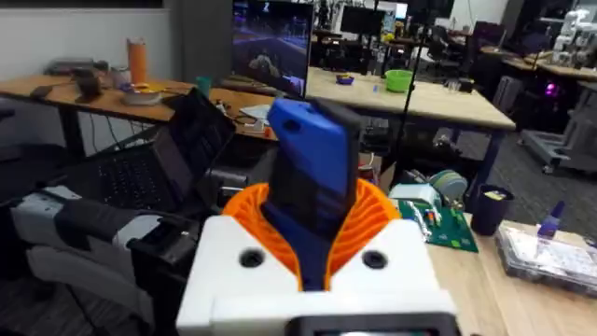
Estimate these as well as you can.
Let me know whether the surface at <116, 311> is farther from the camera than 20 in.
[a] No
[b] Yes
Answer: b
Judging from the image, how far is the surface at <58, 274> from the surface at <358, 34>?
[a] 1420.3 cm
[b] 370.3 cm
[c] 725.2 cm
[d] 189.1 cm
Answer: b
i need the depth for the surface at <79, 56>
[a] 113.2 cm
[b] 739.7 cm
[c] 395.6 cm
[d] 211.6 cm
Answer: d
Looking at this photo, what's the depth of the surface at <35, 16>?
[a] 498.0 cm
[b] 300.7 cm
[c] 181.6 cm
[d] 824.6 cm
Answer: c
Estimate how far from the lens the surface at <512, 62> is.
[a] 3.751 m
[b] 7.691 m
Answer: a
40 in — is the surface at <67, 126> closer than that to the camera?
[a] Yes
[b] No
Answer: b
